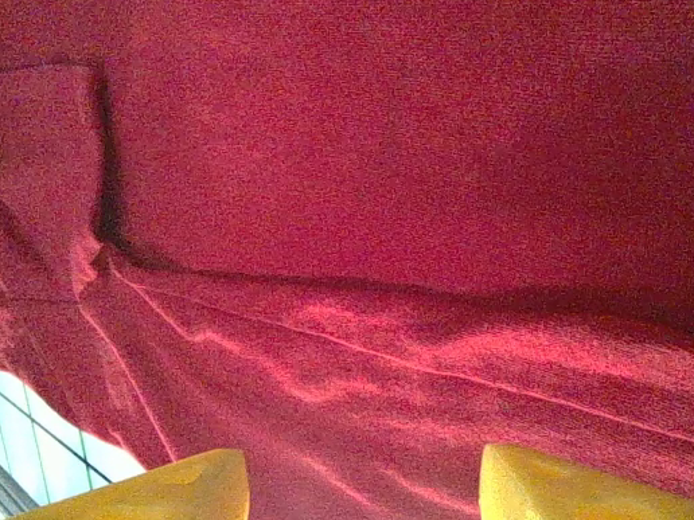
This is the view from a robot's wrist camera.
<question>Given the wrinkled cloth at x=432, y=151 and the surface at x=28, y=238, return the one farther from the camera.</question>
<answer>the surface at x=28, y=238</answer>
<question>how far between the surface at x=34, y=176 and the wrinkled cloth at x=432, y=151</question>
<answer>23.8 cm</answer>
<question>closer to camera: the surface at x=34, y=176 or the surface at x=315, y=136?</question>
<answer>the surface at x=315, y=136</answer>
<question>Find the distance between the surface at x=533, y=415 and the camera.</question>
<answer>12.8 cm</answer>
<question>From the viewpoint of this shot, is the surface at x=324, y=10 under 30 cm away? (yes/no)</question>
<answer>yes</answer>
<question>Say the depth of the surface at x=370, y=67.</question>
<answer>14.0 cm</answer>
<question>Distance of the surface at x=62, y=8 from the lens?</question>
<answer>24.3 cm</answer>
